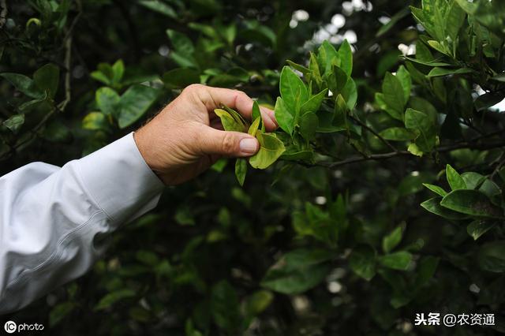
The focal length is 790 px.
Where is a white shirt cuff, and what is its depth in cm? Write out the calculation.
Pixel: (120, 180)
Edge pixels: (97, 151), (144, 211)
Size in pixels = sqrt((144 - 97)^2 + (211 - 151)^2) = 76 px
Real size: about 8.0 cm
Distance = focal length * real size / size in pixels = 790 * 8.0 / 76 = 83.2 cm
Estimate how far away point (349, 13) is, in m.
1.14
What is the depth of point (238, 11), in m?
1.13
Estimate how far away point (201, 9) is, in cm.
106.8
